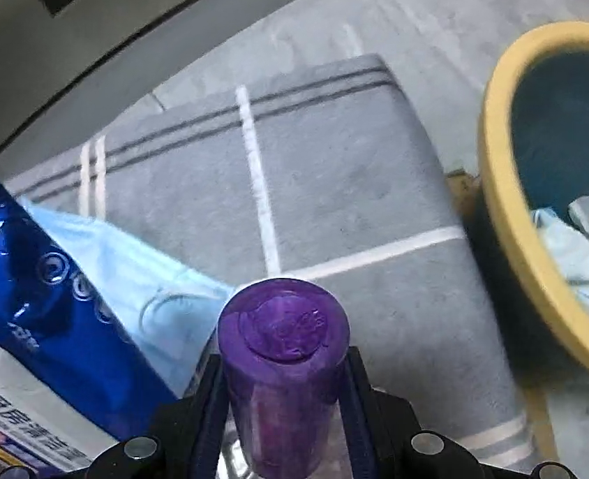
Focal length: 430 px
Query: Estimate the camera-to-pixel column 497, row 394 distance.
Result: 19.4 centimetres.
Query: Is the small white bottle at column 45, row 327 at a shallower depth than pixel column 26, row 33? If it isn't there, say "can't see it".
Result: can't see it
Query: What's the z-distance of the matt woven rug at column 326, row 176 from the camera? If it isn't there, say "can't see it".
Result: 25.7 centimetres.
